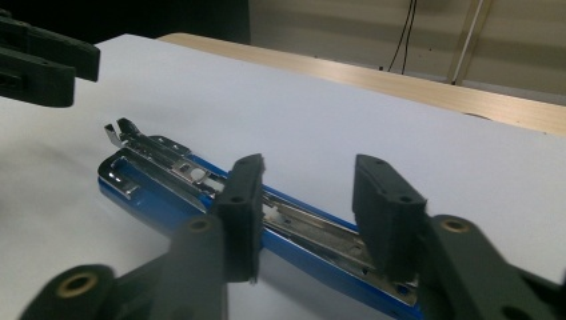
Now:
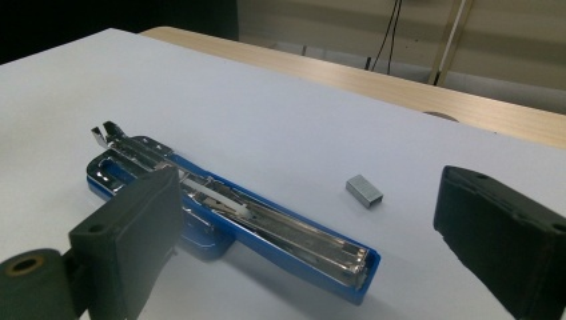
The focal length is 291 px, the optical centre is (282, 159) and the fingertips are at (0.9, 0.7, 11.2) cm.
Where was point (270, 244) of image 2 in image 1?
[310, 253]
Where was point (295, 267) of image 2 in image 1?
[341, 280]
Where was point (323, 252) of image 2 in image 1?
[374, 263]
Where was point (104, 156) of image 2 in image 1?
[117, 156]
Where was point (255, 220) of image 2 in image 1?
[289, 225]
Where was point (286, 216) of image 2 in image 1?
[326, 221]
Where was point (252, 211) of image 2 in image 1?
[285, 214]
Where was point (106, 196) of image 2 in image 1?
[116, 198]
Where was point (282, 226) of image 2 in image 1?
[321, 231]
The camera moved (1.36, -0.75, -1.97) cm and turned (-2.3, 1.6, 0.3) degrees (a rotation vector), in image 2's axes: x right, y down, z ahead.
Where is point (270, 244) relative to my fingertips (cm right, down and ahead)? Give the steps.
Same point in image 1: (310, 253)
Lens distortion: small
Without the rotation = (310, 253) rotated by (2.3, -1.6, -0.3) degrees = (302, 240)
Shift in x = 302 − 270 = 32 px
Pixels from centre = 302 − 282 = 20 px
Depth = (focal length × move right − pixels from centre × move ahead) / shift = (291 × 1.36 − 20 × (-1.97)) / 32 = (395.76 − (-39.4)) / 32 = 435.16 / 32 = 13.6 cm
Right of the camera = (x − centre x) × depth / focal length = (270 − 282) × 13.6 / 291 = -0.6 cm
Down from the camera = (y − centre y) × depth / focal length = (244 − 159) × 13.6 / 291 = 4.0 cm
Offset = (right, down, depth) − fingertips = (-0.6, 4.0, 13.6) − (0.9, 0.7, 11.2) = (-1.5, 3.3, 2.4) cm
Between the fingers? no
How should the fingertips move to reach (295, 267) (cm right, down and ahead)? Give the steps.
Same point in image 1: (341, 280)
Lens distortion: small
Without the rotation = (341, 280) rotated by (2.3, -1.6, -0.3) degrees = (332, 266)
Shift in x = 332 − 295 = 37 px
Pixels from centre = 332 − 282 = 50 px
Depth = (focal length × move right − pixels from centre × move ahead) / shift = (291 × 1.36 − 50 × (-1.97)) / 37 = (395.76 − (-98.5)) / 37 = 494.26 / 37 = 13.4 cm
Right of the camera = (x − centre x) × depth / focal length = (295 − 282) × 13.4 / 291 = 0.6 cm
Down from the camera = (y − centre y) × depth / focal length = (267 − 159) × 13.4 / 291 = 5.0 cm
Offset = (right, down, depth) − fingertips = (0.6, 5.0, 13.4) − (0.9, 0.7, 11.2) = (-0.3, 4.3, 2.2) cm
Between the fingers? no
